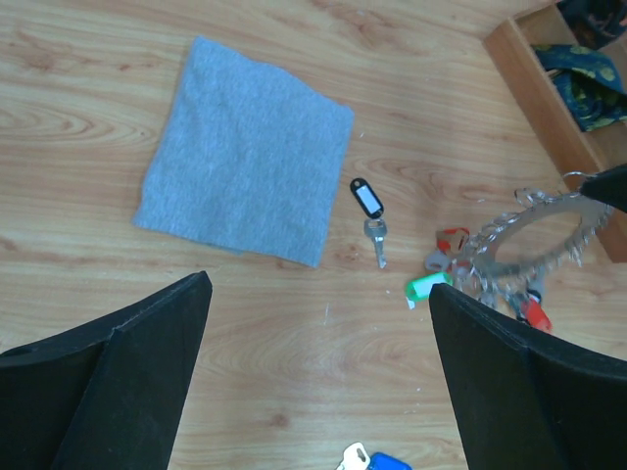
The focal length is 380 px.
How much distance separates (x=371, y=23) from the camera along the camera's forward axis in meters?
0.462

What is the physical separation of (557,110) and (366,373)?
39.4 centimetres

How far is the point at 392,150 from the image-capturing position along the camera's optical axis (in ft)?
1.424

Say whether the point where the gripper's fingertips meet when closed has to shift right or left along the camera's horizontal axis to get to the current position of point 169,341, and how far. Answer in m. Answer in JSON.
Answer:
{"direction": "left", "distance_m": 0.043}

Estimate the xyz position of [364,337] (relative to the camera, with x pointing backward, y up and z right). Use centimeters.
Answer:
(-38.1, -9.8, 4.5)

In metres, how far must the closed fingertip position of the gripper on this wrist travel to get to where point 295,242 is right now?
0.216

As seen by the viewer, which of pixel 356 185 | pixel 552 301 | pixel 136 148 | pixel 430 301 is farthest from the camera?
pixel 552 301

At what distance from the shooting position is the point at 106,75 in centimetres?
35.7

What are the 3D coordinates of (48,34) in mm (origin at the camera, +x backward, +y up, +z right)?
(-349, 188, -250)

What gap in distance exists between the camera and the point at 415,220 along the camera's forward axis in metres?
0.425

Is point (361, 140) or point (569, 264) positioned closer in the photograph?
point (361, 140)

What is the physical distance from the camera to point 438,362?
39.9 centimetres

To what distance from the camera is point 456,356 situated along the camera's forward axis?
0.389ft

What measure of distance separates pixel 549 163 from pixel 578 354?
51.0 centimetres

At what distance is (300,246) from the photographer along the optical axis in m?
0.365

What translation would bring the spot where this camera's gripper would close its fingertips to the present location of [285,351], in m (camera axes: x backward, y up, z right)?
(-0.207, -0.086, -0.031)

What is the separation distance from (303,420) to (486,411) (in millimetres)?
285

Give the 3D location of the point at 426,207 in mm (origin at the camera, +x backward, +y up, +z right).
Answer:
(-433, 36, 121)

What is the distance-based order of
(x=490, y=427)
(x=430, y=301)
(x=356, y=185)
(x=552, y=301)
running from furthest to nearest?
(x=552, y=301) → (x=356, y=185) → (x=430, y=301) → (x=490, y=427)

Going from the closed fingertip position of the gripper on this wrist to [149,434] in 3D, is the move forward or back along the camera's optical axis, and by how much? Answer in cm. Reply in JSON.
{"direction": "back", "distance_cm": 4.9}

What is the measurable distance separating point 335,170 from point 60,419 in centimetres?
33.7

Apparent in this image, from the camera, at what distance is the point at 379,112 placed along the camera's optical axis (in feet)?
1.443

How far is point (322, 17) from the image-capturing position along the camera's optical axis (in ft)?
1.453

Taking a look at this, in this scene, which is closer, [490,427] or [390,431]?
[490,427]

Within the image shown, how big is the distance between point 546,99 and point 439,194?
19.4 cm

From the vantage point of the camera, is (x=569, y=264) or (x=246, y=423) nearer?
(x=246, y=423)

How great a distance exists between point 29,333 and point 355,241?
29.4 centimetres
